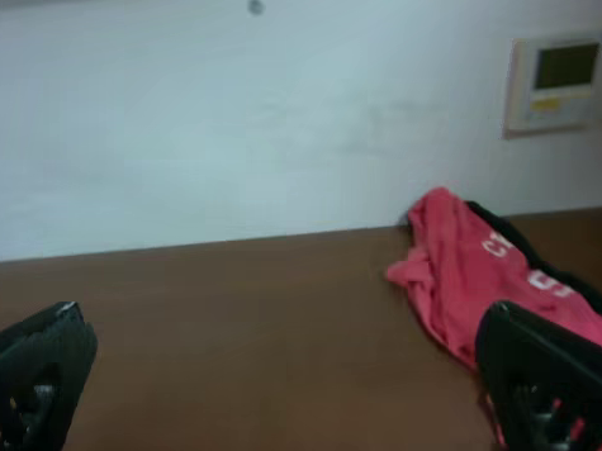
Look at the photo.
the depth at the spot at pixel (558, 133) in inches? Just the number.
24.2
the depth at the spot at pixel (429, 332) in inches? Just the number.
17.6
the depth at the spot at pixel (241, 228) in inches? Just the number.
25.9
